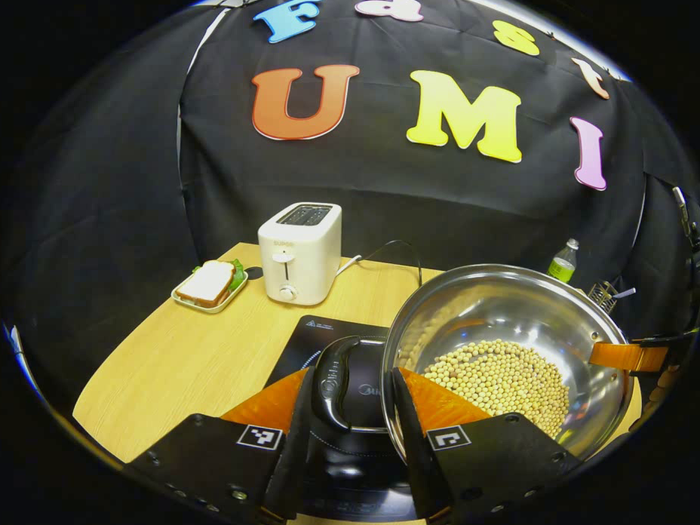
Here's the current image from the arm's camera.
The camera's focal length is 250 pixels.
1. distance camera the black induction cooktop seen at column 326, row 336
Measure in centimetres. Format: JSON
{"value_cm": 31.7}
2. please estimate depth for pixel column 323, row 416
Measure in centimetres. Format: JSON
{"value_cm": 10.1}
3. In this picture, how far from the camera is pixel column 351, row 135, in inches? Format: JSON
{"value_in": 21.6}
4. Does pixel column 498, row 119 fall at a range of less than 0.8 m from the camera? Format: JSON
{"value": true}
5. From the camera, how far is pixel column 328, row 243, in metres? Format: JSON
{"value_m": 0.423}
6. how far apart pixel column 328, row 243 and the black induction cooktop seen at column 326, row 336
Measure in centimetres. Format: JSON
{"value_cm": 18.7}
